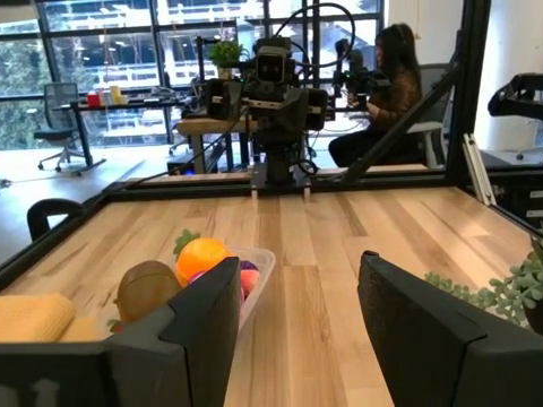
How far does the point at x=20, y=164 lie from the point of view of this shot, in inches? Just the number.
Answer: 164.3
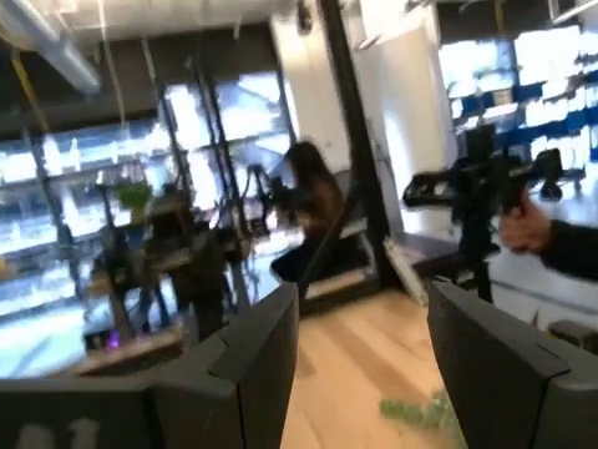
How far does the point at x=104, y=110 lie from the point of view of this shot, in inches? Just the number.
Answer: 146.7
